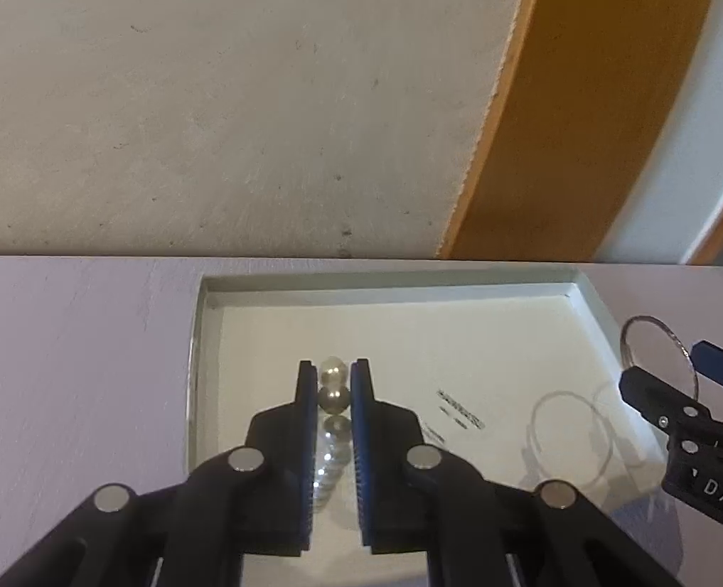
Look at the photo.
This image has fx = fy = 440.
In this photo, of pixel (500, 190) and pixel (662, 406), the one closer to the camera is pixel (662, 406).
From the viewpoint of this photo, pixel (220, 322) is 270 millimeters away.
The photo places pixel (496, 268) at a depth of 315 millimeters.
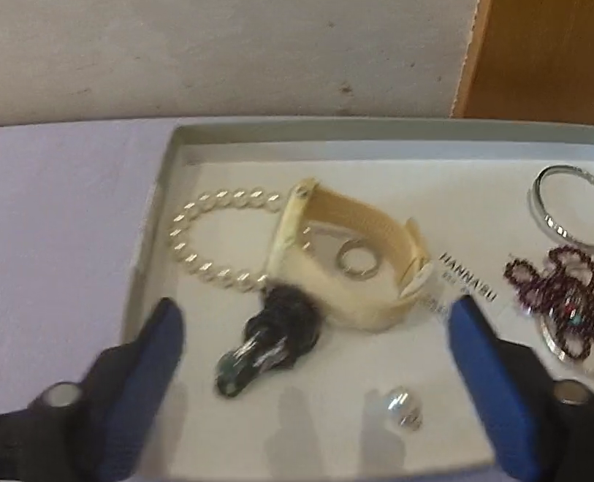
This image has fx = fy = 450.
In this photo, of pixel (128, 418) and pixel (91, 337), the one closer to the camera is pixel (128, 418).
From the viewpoint of this photo, pixel (91, 421) is 72 millimeters away.
The photo places pixel (92, 327) at a depth of 198 millimeters.
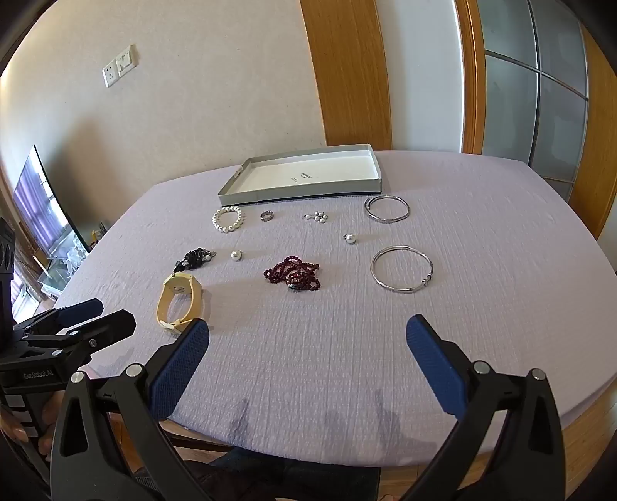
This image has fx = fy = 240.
In this photo, of pixel (342, 127) and pixel (230, 276), the one closer to the camera is pixel (230, 276).
From the viewpoint of this photo, pixel (292, 256) is 301 millimeters away.
The photo places pixel (382, 402) at a depth of 167 millimeters.
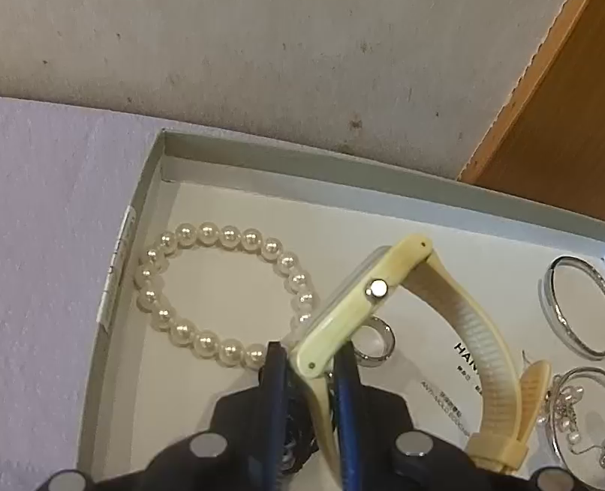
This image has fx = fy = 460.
In this photo, of pixel (469, 305) and pixel (459, 74), the one closer to the camera is pixel (469, 305).
From the viewpoint of this photo, pixel (520, 426) is 112 millimeters away.
The photo places pixel (241, 239) at a depth of 199 millimeters.
